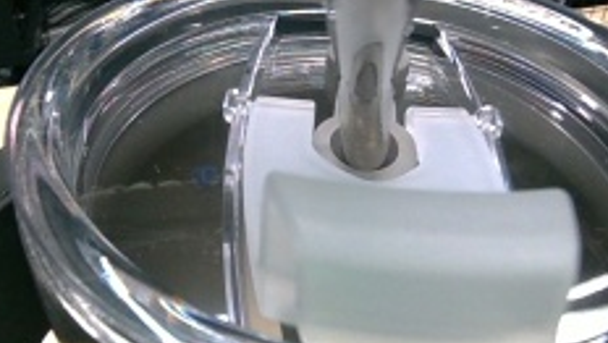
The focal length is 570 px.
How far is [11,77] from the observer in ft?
5.110

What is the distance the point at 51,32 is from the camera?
1.794 meters

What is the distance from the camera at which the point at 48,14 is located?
1882mm

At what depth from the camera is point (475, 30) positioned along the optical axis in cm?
11.9

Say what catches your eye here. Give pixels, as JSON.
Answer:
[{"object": "tumbler", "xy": [142, 202]}, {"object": "clear lid", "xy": [404, 252]}]
